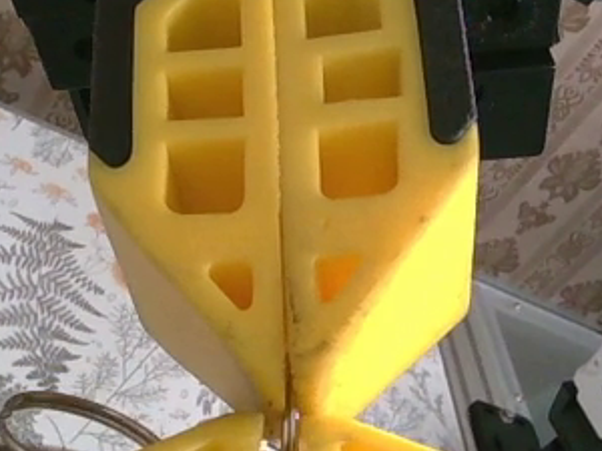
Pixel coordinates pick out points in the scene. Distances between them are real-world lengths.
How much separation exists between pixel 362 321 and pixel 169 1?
0.053 metres

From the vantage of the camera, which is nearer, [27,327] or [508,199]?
[27,327]

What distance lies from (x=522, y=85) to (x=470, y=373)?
64.1 cm

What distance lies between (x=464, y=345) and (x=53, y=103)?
470 mm

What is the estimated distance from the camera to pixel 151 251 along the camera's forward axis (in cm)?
9.5

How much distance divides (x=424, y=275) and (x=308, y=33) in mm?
39

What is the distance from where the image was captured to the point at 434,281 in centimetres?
10.0

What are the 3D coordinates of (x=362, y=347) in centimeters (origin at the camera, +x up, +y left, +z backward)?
(-1.4, -0.7, -9.2)

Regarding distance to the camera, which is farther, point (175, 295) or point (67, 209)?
point (67, 209)

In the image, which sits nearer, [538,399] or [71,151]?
[71,151]

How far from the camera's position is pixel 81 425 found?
19.27 inches

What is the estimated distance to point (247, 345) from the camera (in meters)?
0.089

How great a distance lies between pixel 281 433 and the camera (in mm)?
92

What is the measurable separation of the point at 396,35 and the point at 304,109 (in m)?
0.016

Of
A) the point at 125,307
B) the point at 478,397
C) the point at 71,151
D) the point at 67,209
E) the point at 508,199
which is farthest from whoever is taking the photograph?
the point at 508,199

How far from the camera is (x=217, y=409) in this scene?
0.560 m

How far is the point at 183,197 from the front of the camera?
10.5 cm

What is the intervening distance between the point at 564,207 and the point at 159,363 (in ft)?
1.668

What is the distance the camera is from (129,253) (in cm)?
10.1

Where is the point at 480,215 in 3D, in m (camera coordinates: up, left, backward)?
(0.012, -0.196, -0.868)

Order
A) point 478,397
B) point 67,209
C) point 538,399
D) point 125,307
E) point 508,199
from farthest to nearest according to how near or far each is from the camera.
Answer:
point 508,199 > point 538,399 > point 478,397 > point 67,209 > point 125,307

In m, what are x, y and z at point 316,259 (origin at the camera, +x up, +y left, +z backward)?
(-0.004, -0.002, -0.092)

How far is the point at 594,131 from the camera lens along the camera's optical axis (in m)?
0.804
